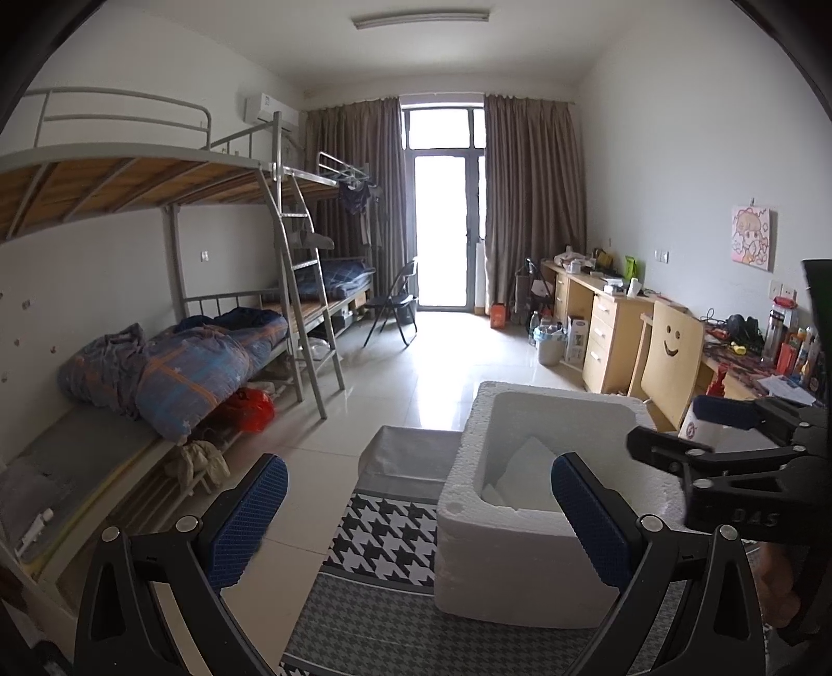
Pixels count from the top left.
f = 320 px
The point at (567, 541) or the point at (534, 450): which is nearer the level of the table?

The point at (534, 450)

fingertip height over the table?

22.3cm

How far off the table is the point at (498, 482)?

6.7cm

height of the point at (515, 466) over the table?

8.8cm

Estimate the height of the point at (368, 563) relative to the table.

0.0cm

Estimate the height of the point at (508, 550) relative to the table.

13.9cm

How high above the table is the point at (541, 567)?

12.4cm

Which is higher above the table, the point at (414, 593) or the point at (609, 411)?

The point at (609, 411)

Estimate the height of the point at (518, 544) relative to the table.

14.8cm

